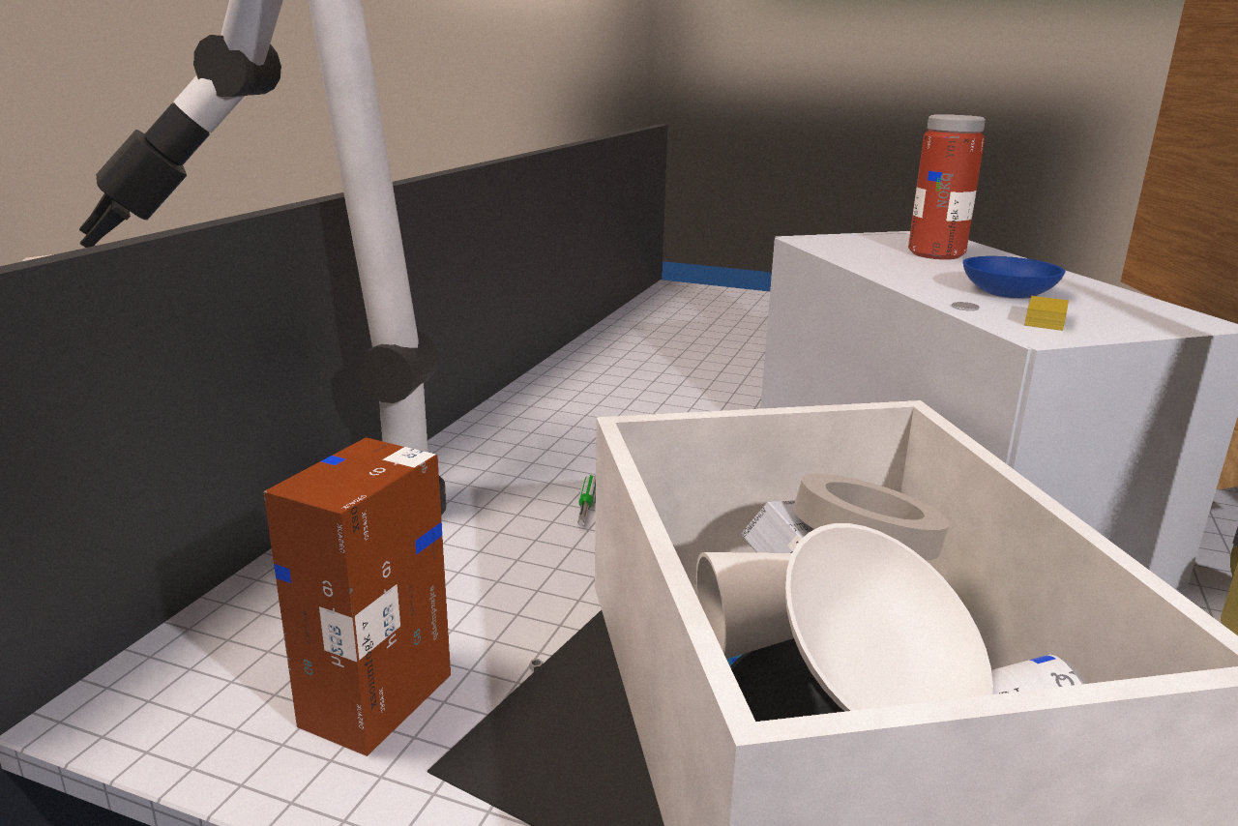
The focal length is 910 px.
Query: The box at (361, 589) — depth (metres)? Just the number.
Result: 0.598
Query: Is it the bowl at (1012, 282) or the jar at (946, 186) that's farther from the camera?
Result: jar
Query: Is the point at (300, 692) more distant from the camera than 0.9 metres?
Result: no
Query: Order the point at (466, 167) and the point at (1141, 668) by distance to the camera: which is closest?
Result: point at (1141, 668)
